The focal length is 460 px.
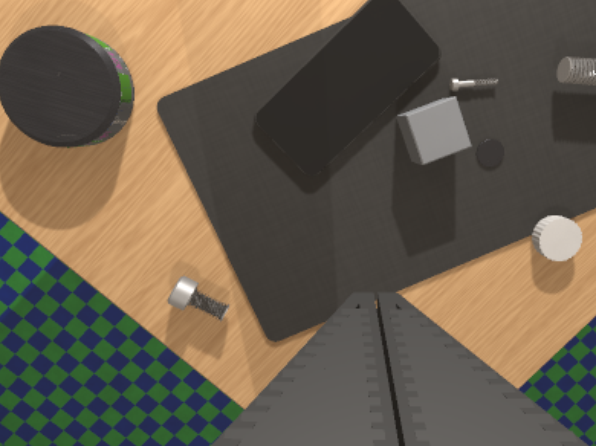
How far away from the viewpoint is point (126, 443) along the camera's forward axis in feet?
3.915

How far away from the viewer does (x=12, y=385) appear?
3.822ft

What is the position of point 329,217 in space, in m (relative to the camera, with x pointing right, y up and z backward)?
(0.027, 0.005, -0.380)

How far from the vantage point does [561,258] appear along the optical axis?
369mm

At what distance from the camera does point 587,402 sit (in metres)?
1.147

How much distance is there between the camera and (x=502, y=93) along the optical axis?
1.162 ft

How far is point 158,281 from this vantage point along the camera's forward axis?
1.306ft

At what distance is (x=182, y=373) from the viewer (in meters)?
1.150

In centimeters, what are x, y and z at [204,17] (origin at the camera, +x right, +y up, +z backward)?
(-7.1, 15.9, -35.1)

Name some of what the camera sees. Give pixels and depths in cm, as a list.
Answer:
- bolt (472, 83): 34.6 cm
- cube (434, 130): 32.4 cm
- can (64, 87): 33.2 cm
- cap (557, 237): 36.5 cm

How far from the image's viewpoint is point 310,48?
1.152ft
